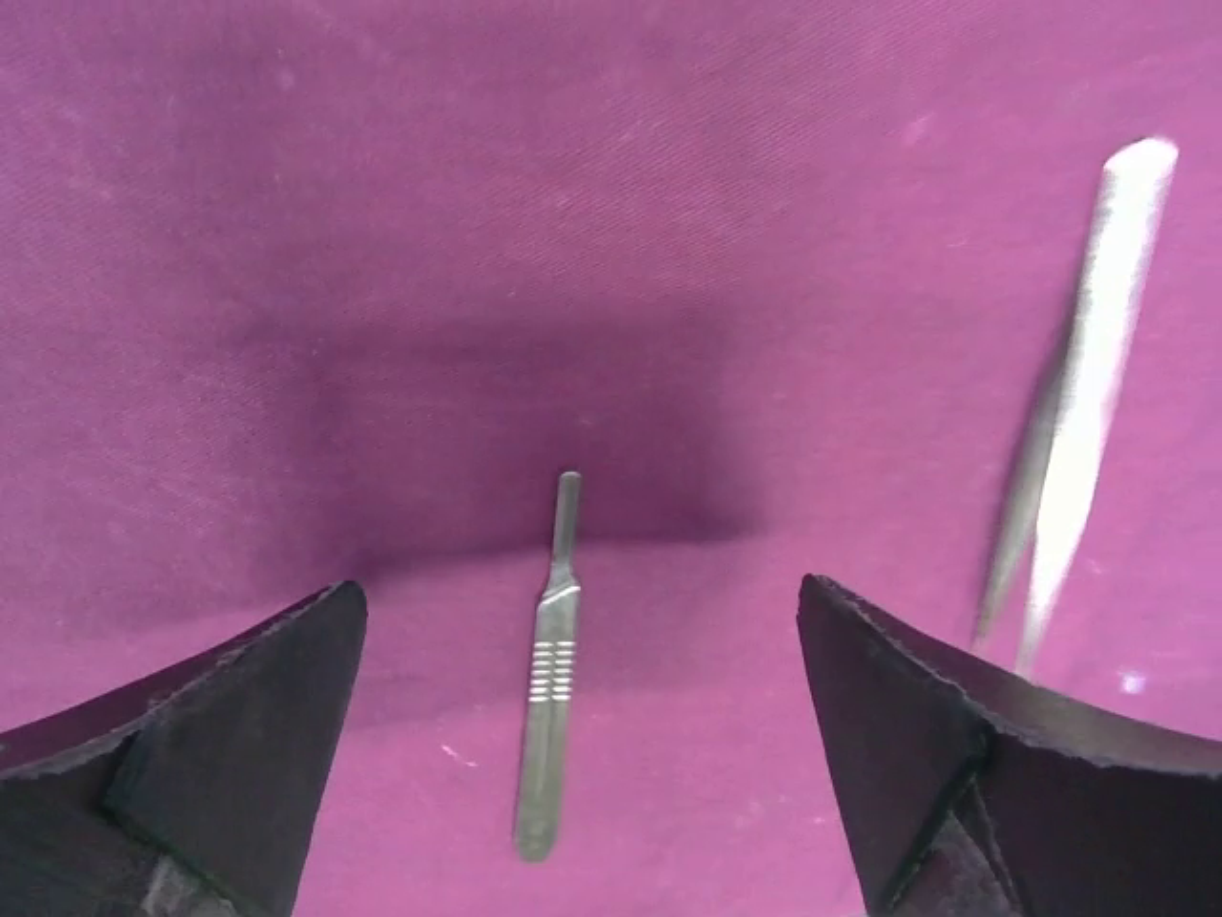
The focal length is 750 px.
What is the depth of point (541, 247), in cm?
12.5
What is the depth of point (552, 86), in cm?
11.3
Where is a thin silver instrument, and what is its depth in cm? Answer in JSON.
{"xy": [1066, 434], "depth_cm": 16.5}
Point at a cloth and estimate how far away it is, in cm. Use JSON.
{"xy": [358, 266], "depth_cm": 12.2}
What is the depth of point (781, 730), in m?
0.205
